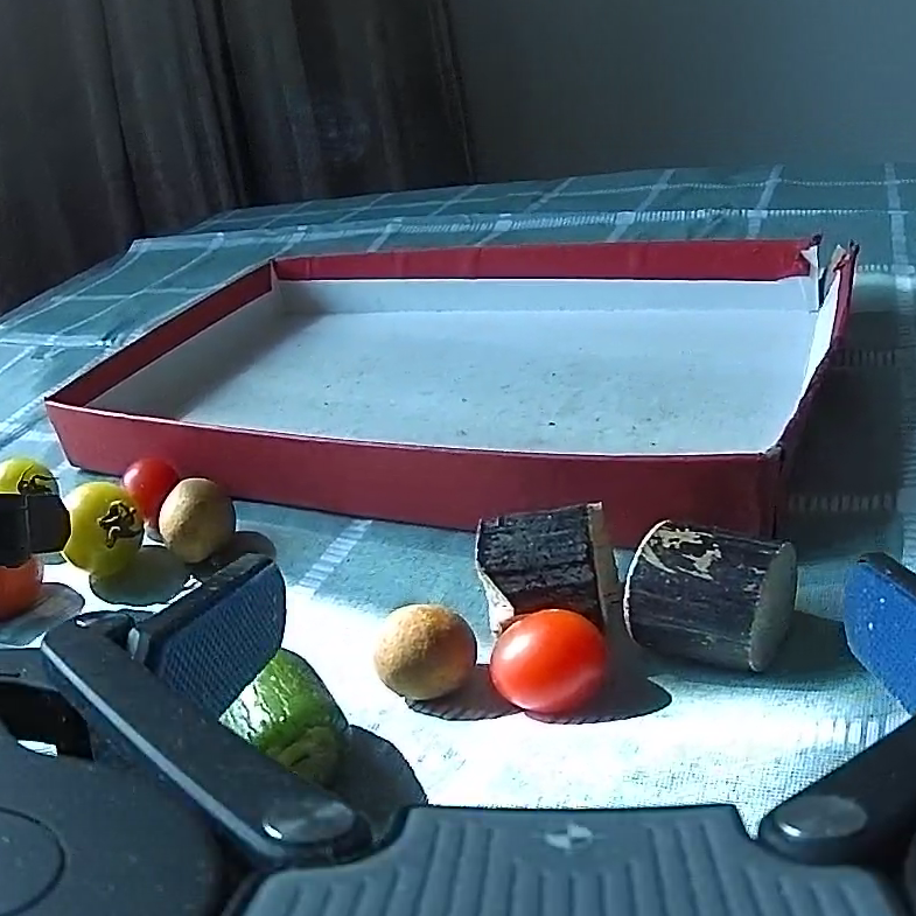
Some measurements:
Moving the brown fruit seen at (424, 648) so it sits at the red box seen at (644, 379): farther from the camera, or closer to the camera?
farther
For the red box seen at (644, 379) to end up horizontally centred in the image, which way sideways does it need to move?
left
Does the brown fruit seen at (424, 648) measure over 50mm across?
no
